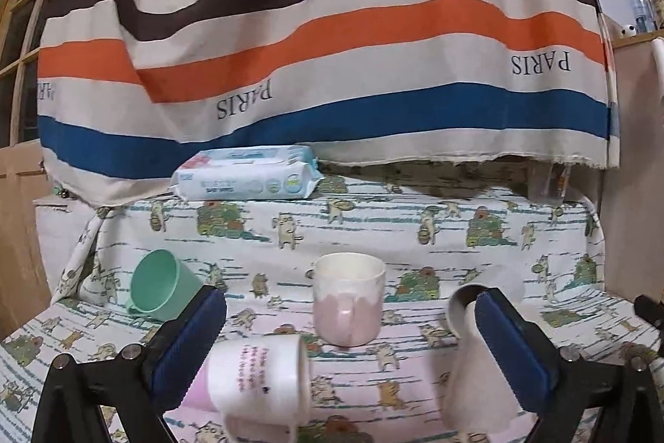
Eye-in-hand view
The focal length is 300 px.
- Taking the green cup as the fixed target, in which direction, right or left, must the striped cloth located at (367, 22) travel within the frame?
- left
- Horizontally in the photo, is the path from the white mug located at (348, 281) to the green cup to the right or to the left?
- left
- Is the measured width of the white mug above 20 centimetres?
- no
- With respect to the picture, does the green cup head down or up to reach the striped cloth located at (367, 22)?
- up
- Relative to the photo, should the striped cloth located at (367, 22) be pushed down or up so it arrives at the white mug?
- down
